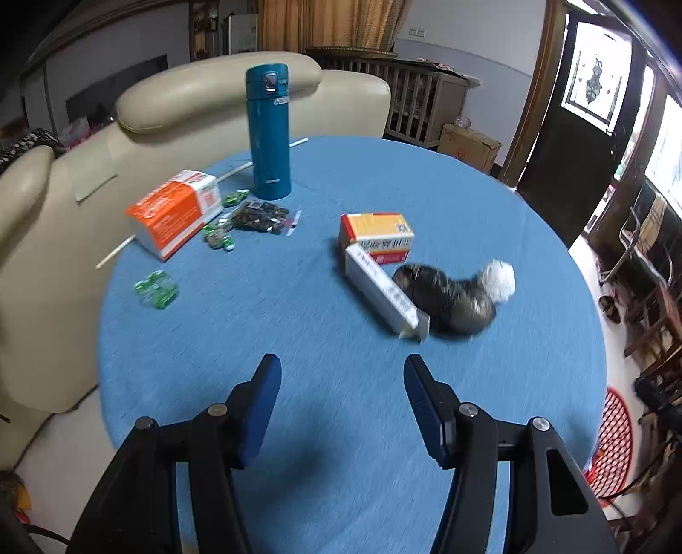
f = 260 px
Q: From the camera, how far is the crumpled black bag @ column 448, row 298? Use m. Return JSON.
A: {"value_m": 0.250}
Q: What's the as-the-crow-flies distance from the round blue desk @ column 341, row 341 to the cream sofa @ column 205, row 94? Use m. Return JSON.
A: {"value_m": 0.530}
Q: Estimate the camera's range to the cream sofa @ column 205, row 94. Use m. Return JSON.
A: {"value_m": 0.357}
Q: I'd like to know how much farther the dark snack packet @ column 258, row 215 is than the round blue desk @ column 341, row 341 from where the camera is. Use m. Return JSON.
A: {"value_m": 0.090}
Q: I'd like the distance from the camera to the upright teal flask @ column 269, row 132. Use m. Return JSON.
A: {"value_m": 0.315}
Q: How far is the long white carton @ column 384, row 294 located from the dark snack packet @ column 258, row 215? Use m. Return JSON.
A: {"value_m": 0.220}
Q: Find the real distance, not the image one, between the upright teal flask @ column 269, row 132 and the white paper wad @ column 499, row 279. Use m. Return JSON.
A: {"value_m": 0.368}
